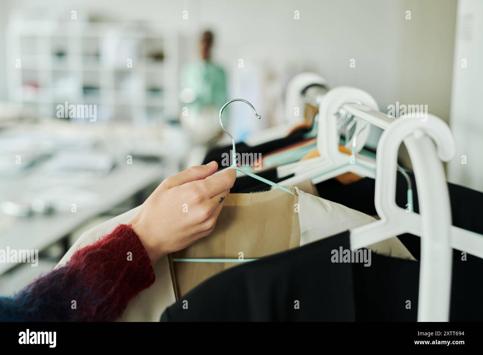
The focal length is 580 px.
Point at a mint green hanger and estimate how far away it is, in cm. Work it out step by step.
Position in the image: (242, 171)
Edge pixels: (215, 262), (252, 106)
Size in pixels = sqrt((252 - 215)^2 + (262 - 106)^2) = 160 px
Actual size: about 24.4 cm
Depth = focal length * actual size / size in pixels = 580 * 24.4 / 160 = 88.5 cm
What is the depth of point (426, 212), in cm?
69.9
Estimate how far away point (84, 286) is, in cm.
77.7
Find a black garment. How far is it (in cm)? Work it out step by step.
Position in the image: (275, 290)
Edge pixels: (162, 314), (349, 276)
Size in pixels = sqrt((349 - 162)^2 + (314 - 276)^2) = 191 px
Actual size: about 24.4 cm
Depth = focal length * actual size / size in pixels = 580 * 24.4 / 191 = 74.1 cm
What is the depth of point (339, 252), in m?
0.742
